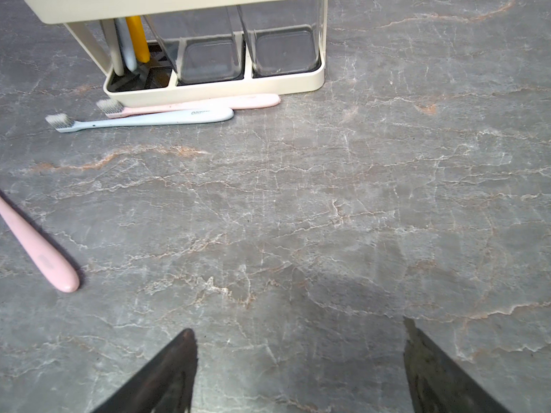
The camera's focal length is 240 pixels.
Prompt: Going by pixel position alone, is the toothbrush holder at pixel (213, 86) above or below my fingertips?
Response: above

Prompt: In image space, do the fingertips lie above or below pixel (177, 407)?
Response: above

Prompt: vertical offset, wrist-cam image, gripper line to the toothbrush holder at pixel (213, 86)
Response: up by 0.08 metres

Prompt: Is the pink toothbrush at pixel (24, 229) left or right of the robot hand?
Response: left

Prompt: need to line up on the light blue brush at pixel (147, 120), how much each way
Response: left by 0.16 metres, up by 0.05 metres

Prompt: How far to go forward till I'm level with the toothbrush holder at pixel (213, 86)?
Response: 0.21 metres

